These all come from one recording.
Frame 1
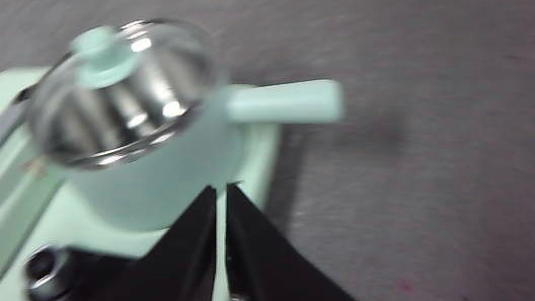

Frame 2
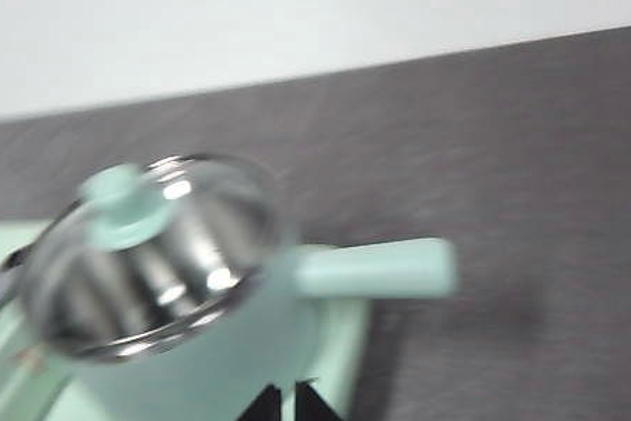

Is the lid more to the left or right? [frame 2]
Left.
